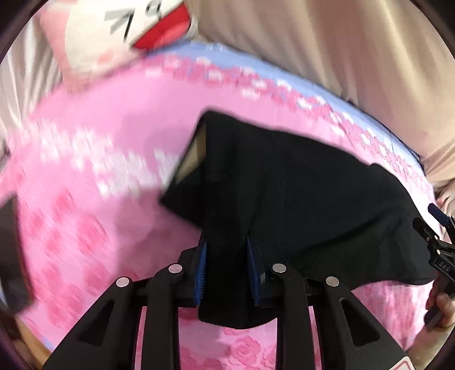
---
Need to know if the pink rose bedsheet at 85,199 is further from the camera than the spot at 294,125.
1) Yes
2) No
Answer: 2
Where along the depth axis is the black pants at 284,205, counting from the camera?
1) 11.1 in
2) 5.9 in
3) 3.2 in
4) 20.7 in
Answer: 2
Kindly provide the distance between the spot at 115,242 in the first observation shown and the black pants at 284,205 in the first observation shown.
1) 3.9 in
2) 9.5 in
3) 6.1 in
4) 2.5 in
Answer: 3
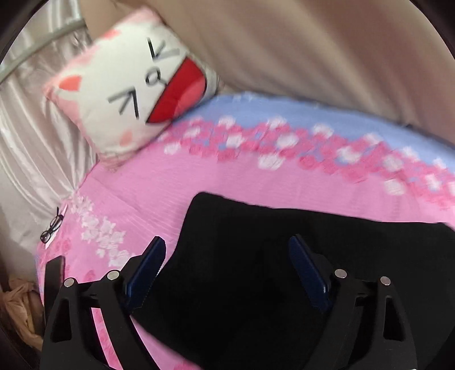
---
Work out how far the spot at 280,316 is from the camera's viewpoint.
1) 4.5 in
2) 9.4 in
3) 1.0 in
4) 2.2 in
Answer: 1
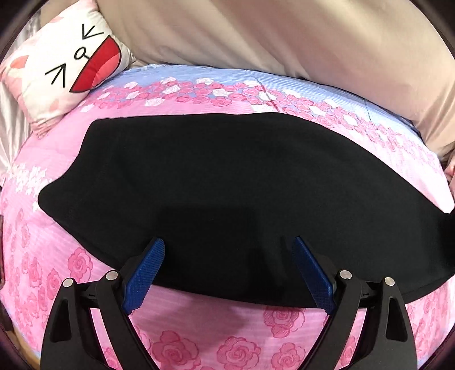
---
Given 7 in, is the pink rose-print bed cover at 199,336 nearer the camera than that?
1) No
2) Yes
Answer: 2
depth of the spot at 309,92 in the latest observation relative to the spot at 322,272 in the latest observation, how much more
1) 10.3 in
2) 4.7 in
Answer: 1
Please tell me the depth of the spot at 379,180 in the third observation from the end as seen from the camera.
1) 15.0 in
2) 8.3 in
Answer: 2
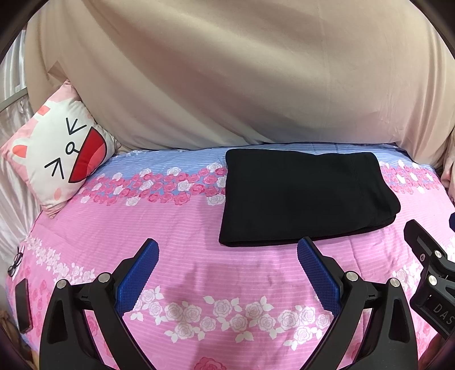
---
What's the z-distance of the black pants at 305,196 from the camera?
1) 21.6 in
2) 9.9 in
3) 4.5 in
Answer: 2
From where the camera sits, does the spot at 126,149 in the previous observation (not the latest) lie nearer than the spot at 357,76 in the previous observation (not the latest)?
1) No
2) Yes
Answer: 2
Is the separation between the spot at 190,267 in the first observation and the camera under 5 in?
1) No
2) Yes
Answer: 2
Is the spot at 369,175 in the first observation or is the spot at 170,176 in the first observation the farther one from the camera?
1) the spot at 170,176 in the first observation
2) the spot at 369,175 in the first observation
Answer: 2
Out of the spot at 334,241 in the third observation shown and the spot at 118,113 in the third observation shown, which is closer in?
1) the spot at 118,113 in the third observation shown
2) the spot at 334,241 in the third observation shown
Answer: 2
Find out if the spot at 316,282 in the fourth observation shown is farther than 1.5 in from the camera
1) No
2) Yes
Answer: 2
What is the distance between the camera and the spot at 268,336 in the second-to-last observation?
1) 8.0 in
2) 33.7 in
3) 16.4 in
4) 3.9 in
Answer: 4
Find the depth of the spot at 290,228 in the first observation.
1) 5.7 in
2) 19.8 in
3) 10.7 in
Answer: 1
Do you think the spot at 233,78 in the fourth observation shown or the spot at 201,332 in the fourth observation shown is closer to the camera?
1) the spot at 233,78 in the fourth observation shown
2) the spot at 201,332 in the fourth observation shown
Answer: 2
